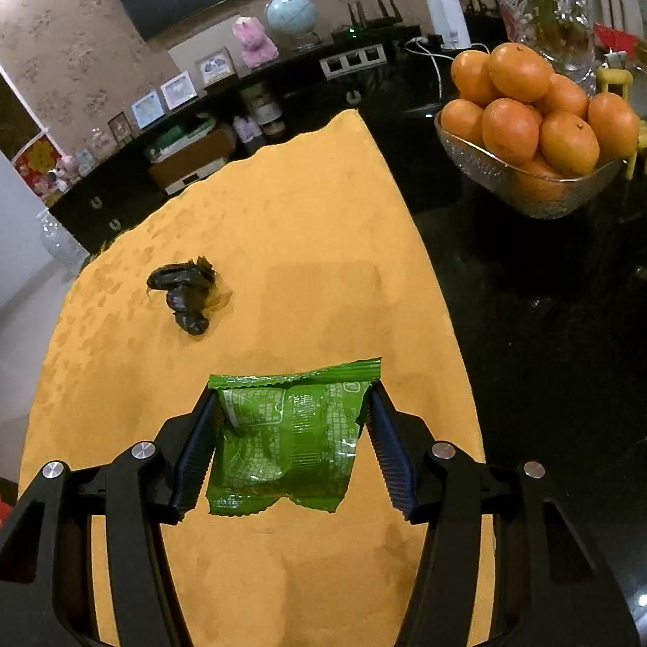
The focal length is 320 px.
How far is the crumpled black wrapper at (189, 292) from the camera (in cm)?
29.2
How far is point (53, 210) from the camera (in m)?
1.106
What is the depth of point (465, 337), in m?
0.181
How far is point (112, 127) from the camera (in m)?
1.001
